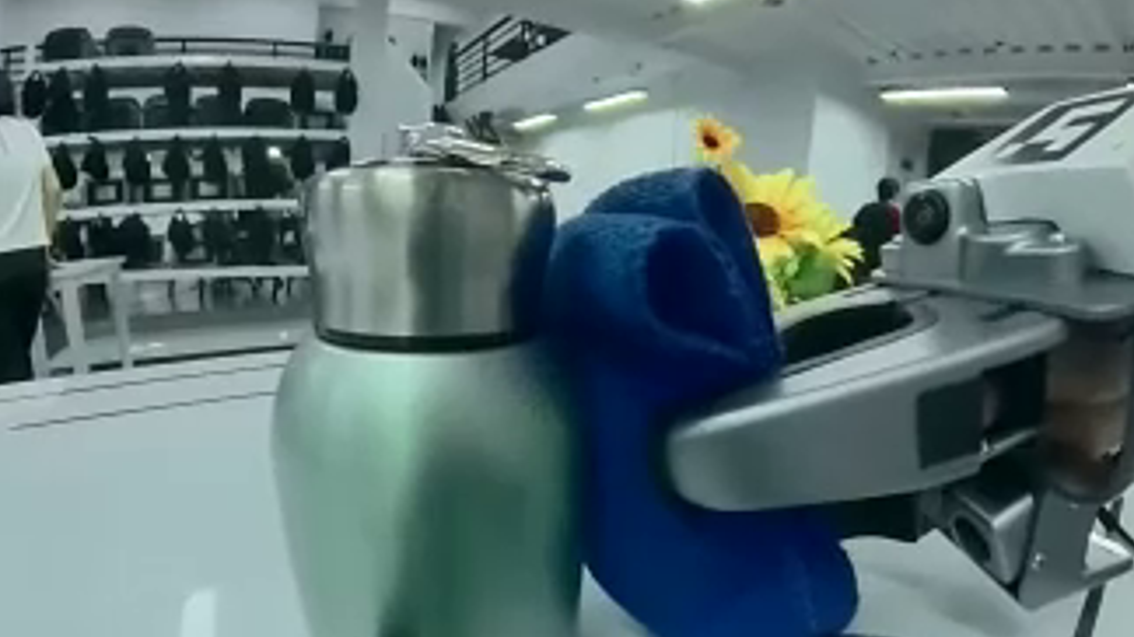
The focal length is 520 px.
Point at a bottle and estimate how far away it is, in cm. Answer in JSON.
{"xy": [425, 442], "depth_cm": 9.9}
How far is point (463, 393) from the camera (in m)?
0.102
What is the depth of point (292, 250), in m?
2.965
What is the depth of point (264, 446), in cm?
26.6
